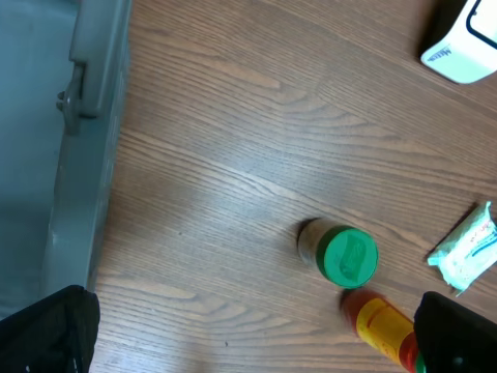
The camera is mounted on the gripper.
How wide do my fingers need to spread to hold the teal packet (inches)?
About 2.8 inches.
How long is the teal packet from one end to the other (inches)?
About 4.1 inches.
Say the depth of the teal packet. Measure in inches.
About 18.7 inches.
